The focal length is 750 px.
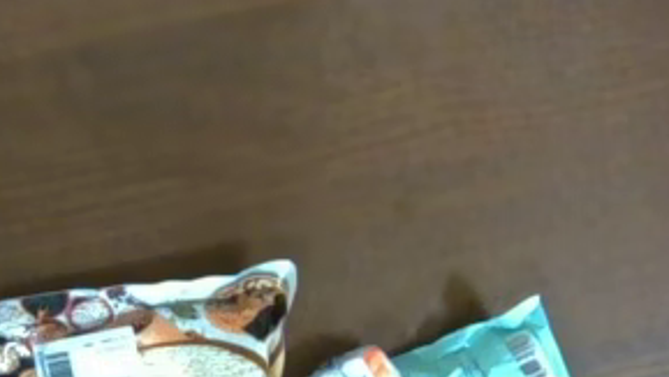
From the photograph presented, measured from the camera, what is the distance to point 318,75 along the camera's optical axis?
0.423 metres

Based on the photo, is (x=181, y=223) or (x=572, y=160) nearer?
(x=181, y=223)

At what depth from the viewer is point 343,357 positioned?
0.363 meters

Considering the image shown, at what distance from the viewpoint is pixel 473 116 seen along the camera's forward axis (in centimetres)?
44.3

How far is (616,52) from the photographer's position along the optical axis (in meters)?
0.482

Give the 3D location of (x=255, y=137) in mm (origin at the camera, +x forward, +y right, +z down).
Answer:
(403, -43, -27)

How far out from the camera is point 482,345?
38.3 centimetres

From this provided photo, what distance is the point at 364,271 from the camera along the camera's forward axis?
1.313 feet

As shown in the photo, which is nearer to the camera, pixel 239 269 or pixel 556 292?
pixel 239 269

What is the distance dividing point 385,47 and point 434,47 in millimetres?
28

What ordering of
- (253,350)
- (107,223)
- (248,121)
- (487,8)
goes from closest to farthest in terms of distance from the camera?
1. (253,350)
2. (107,223)
3. (248,121)
4. (487,8)

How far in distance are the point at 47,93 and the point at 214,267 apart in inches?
4.92

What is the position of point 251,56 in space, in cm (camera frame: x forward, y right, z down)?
(41.4, -4.6, -7.1)

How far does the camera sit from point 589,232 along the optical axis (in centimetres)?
44.5

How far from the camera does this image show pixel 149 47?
0.399 m

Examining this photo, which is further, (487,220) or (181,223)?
(487,220)

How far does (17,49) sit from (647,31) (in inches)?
14.17

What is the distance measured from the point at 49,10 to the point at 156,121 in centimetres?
8.3

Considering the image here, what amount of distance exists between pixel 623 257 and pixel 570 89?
9.9cm

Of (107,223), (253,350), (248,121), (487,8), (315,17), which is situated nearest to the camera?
(253,350)

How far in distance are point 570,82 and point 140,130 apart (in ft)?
0.807

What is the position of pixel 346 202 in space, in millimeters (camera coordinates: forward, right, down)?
(408, 4, 8)

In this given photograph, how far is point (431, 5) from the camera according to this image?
0.455m
